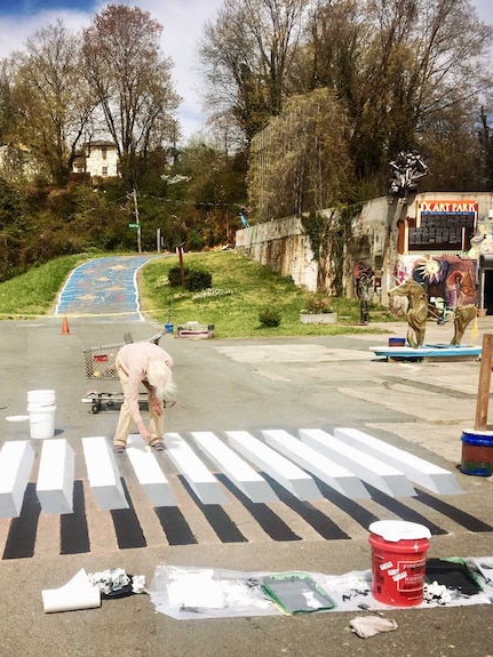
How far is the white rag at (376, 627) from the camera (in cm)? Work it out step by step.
Edges: (349, 628), (396, 623)
Physical size: about 28.8 cm
Size in the image = sqrt((396 - 349)^2 + (628 - 623)^2) = 47 px
Focal length: about 650 px
Depth = focal length * physical size / size in the image = 650 * 28.8 / 47 = 398.3 cm
